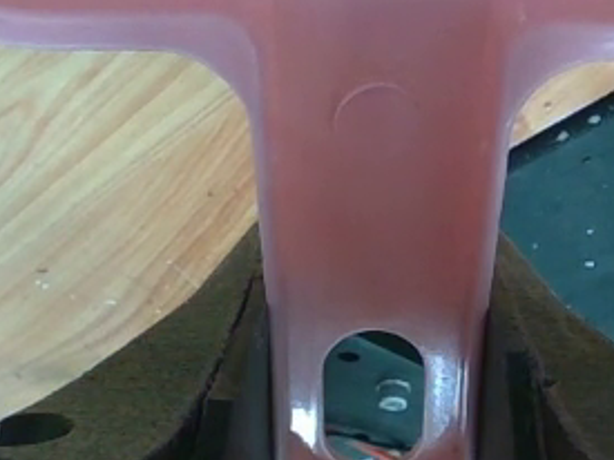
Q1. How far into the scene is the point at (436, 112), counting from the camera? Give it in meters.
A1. about 0.095 meters

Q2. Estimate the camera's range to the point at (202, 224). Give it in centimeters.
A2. about 23.9 centimeters

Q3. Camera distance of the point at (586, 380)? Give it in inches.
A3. about 3.5 inches

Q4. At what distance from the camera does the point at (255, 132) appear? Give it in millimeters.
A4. about 99 millimeters

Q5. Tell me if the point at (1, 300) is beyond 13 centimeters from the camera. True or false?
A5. true

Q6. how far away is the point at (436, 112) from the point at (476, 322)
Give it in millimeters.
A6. about 27 millimeters

